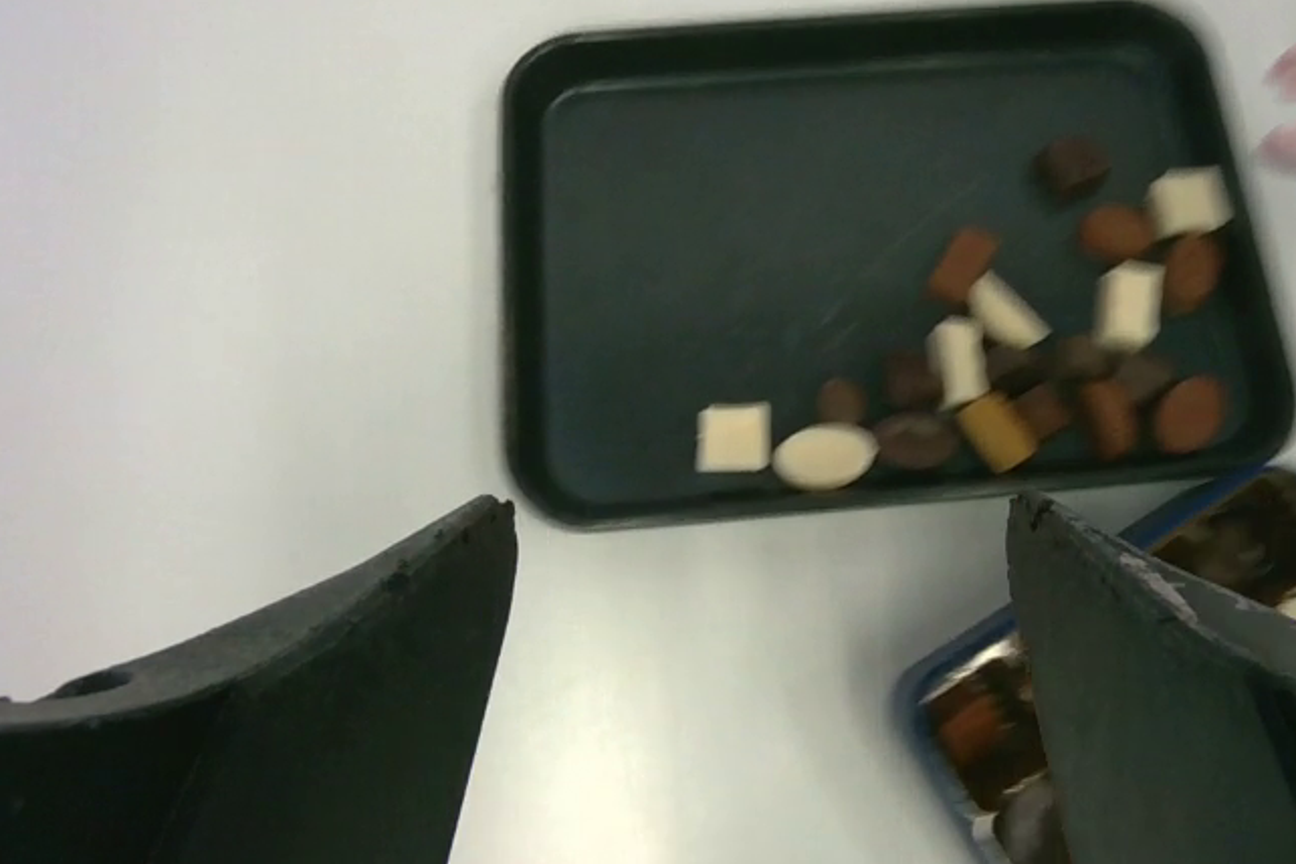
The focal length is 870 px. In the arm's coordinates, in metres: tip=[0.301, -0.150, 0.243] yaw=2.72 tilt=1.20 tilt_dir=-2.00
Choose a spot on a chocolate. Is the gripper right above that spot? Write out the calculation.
Chocolate: at (967, 257)
Spot straight below the gripper: (761, 616)
Error right in the image ~ 0.095 m
Error up in the image ~ 0.155 m
Image right, in the arm's axes = (cos(yaw), sin(yaw)) = (cos(2.72), sin(2.72)) = (-0.912, 0.409)
Image up, in the arm's axes = (-sin(yaw), cos(yaw)) = (-0.409, -0.912)
Move = error right * image right + error up * image up = 0.095 * (-0.912, 0.409) + 0.155 * (-0.409, -0.912) = (-0.150, -0.103) m
Target = tip + move = (0.301, -0.150) + (-0.150, -0.103) = (0.151, -0.253) m
Distance to move = sqrt((-0.150)**2 + (-0.103)**2) = 0.182 m
Lined up (within 0.02 m)? 0.182 >= 0.02, so no
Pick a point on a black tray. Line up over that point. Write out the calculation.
Black tray: at (753, 166)
Spot straight below the gripper: (761, 616)
Error right in the image ~ -0.003 m
Error up in the image ~ 0.212 m
Image right, in the arm's axes = (cos(yaw), sin(yaw)) = (cos(2.72), sin(2.72)) = (-0.912, 0.409)
Image up, in the arm's axes = (-sin(yaw), cos(yaw)) = (-0.409, -0.912)
Move = error right * image right + error up * image up = -0.003 * (-0.912, 0.409) + 0.212 * (-0.409, -0.912) = (-0.084, -0.195) m
Target = tip + move = (0.301, -0.150) + (-0.084, -0.195) = (0.217, -0.345) m
Distance to move = sqrt((-0.084)**2 + (-0.195)**2) = 0.212 m
Lined up to begin with (within 0.02 m)? 0.212 >= 0.02, so no
